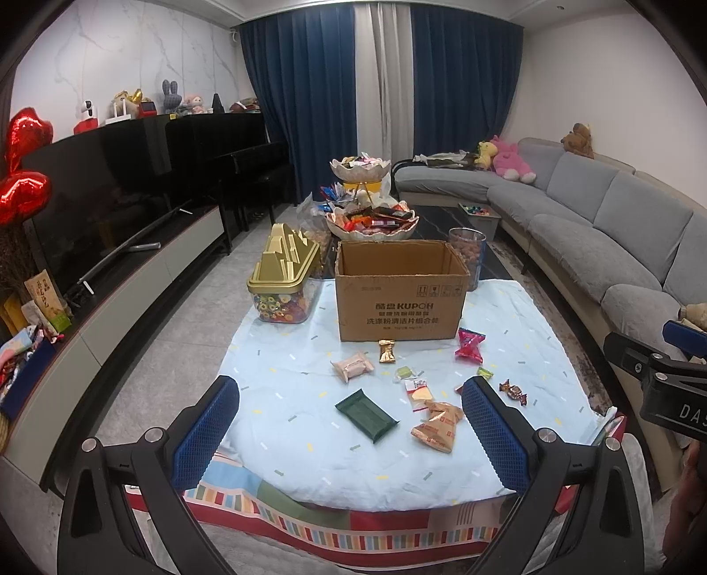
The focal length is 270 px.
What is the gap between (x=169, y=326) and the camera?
125.0cm

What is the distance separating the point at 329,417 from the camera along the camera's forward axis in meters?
0.403

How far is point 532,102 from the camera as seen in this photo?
1.867 m

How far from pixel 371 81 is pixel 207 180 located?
1857 millimetres

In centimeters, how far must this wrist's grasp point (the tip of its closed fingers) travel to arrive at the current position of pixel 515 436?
8.3

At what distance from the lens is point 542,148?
1776mm

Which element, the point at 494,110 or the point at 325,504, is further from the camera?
the point at 494,110

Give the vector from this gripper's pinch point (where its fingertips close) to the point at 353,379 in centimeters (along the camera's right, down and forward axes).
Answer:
(0.5, 10.3, 33.1)

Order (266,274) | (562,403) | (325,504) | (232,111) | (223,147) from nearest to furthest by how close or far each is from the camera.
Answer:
(325,504), (562,403), (266,274), (223,147), (232,111)

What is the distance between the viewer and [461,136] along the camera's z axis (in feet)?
7.662

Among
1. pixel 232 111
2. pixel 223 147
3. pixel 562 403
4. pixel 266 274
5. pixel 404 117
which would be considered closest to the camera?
pixel 562 403

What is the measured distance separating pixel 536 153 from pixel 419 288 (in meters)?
2.569

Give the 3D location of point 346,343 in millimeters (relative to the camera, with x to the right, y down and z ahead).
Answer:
(-7, 86, 535)

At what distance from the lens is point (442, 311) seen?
481 millimetres

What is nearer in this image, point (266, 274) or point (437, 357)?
point (437, 357)

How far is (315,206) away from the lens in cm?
89.6

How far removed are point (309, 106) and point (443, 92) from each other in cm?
139.7

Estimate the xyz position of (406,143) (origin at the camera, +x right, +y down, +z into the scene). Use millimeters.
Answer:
(594, -1647, 2481)

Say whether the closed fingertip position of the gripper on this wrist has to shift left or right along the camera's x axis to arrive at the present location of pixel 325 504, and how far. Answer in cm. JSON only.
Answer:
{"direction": "left", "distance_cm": 3.4}

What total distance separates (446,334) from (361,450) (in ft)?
0.934

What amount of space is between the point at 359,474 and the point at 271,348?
305mm

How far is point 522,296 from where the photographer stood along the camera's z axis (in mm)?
623

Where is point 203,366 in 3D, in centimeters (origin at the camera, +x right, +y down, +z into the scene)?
(-63.6, 28.5, 103.3)

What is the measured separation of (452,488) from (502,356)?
0.289 meters

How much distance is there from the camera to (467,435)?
13.91 inches

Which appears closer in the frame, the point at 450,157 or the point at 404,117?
the point at 450,157

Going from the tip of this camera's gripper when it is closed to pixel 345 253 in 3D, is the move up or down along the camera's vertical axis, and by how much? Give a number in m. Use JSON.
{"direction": "up", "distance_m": 0.137}
